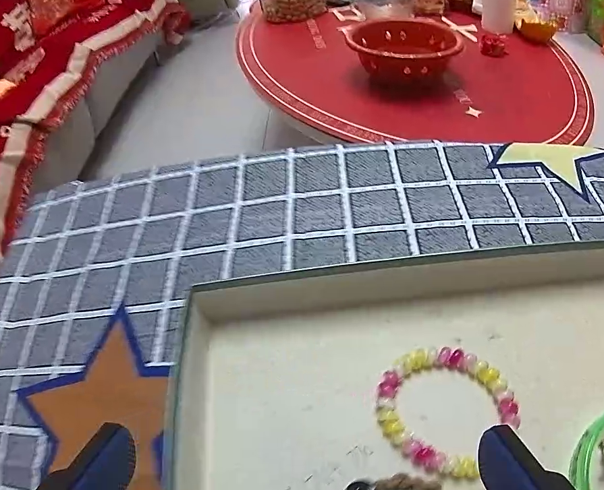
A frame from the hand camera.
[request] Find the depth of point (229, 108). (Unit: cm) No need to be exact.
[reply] About 149cm.
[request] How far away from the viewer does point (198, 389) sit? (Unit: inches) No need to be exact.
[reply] 8in.
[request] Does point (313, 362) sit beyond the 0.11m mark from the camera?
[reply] yes
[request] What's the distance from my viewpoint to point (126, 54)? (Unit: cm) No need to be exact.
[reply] It's about 141cm away.
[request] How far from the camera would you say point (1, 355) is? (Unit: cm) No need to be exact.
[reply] It's about 25cm away.
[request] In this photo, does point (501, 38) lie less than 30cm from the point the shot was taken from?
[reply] no
